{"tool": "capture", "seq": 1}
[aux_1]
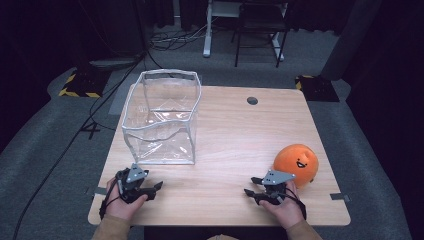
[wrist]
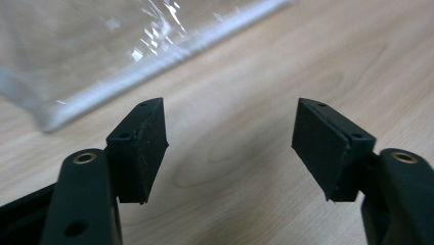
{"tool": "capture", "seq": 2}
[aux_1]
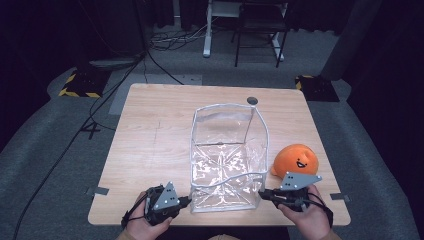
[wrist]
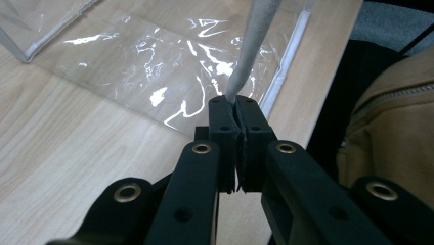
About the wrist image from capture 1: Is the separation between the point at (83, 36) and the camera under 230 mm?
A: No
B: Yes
B
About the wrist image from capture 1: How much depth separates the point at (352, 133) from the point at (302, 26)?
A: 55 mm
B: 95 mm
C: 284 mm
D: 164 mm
B
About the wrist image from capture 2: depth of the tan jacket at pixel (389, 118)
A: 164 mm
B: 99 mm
A
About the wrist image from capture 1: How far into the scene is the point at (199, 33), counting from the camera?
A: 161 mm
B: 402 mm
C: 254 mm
A
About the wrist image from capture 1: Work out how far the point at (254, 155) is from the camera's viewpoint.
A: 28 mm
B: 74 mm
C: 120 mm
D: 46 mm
C
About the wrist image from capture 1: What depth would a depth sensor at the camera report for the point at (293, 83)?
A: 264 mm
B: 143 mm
B
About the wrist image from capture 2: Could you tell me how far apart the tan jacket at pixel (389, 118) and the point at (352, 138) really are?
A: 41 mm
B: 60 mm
A
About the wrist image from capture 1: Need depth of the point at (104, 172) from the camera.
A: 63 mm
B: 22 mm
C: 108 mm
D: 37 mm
A
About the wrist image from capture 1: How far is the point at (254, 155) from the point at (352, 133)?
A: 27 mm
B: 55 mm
B
